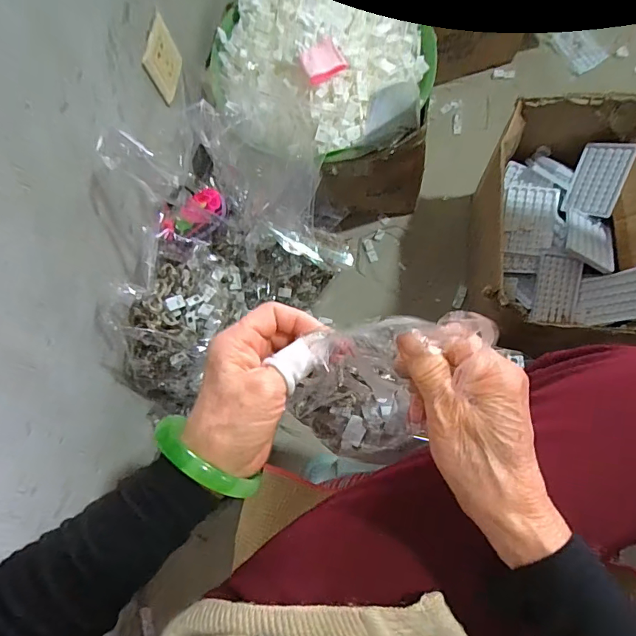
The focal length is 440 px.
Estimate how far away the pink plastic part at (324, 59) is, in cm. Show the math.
Edges: (304, 72), (340, 49)
Actual size ≈ 6.7 cm
Size in pixels = √((340 - 304)² + (72 - 49)²) = 43 px
Distance from the camera = focal length · actual size / size in pixels = 440 · 6.7 / 43 = 68.6 cm
